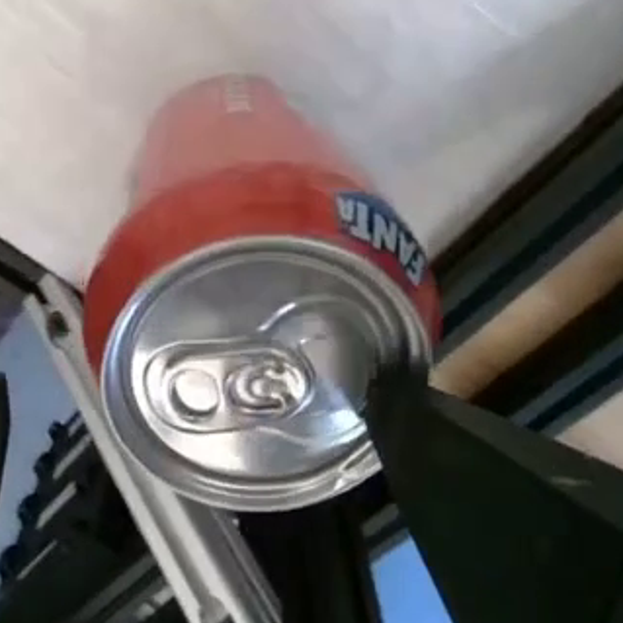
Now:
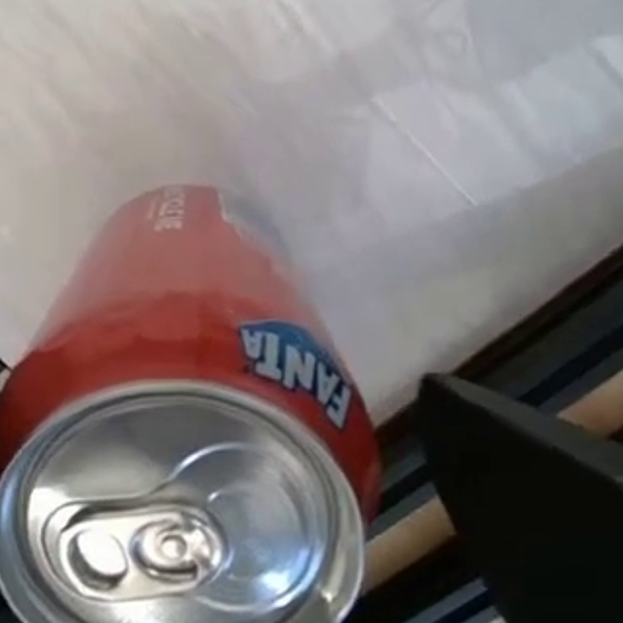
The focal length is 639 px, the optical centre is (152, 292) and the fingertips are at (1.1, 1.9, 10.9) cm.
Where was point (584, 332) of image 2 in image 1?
[606, 160]
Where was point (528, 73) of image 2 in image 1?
out of view
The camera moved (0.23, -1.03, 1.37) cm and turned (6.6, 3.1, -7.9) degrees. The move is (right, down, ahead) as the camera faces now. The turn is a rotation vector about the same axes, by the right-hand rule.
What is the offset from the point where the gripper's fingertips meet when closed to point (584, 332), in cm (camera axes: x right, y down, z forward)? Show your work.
Same point in image 1: (606, 160)
Lens distortion: small, but the point shifts too little to triangulate reliably
Estimated depth ≈ 19.0 cm
Right of the camera ≈ 13.0 cm
Down from the camera ≈ 1.2 cm
Offset = (right, down, depth) − fingertips = (13.0, 1.2, 19.0) − (1.1, 1.9, 10.9) = (11.9, -0.7, 8.1) cm
Would closing now pinch that exact spot? no
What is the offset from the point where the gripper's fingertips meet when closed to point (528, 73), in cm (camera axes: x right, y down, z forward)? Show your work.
Same point in image 1: out of view, so can't triangulate
Estimated depth ≈ 17.6 cm
Right of the camera ≈ 10.5 cm
Down from the camera ≈ -6.1 cm
Offset = (right, down, depth) − fingertips = (10.5, -6.1, 17.6) − (1.1, 1.9, 10.9) = (9.4, -8.0, 6.7) cm
Would closing now pinch that exact spot? no
